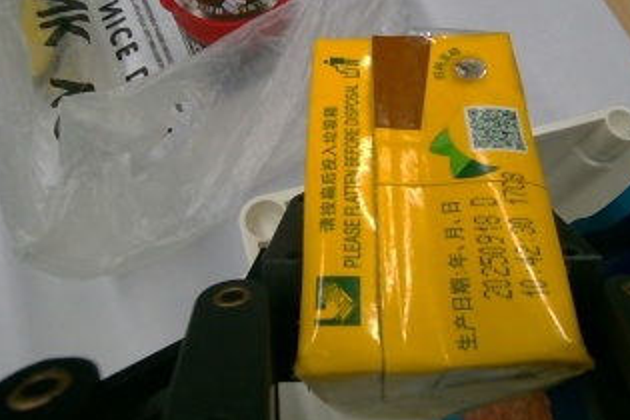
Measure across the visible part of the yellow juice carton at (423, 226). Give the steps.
Physical size ≈ 4.3 cm
Opposite edges: (304, 230), (552, 222)
Apparent size = √((552 - 304)² + (230 - 222)²) = 248 px
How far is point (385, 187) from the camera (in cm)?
7.8
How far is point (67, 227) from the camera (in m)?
0.151
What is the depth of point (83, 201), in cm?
15.5
